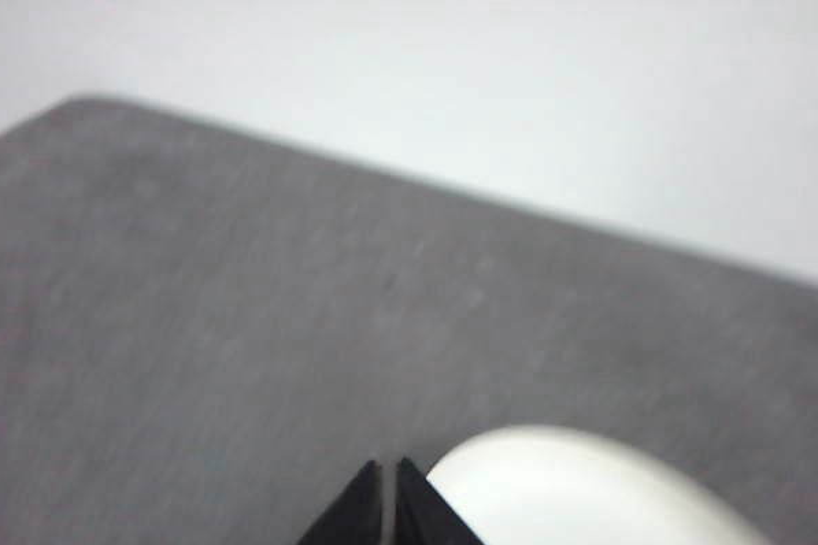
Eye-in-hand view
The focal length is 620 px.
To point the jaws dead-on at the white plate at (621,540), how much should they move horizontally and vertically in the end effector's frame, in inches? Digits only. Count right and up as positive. (4.9, -6.1)
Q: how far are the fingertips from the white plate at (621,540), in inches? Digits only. 10.4
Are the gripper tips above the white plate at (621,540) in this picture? yes
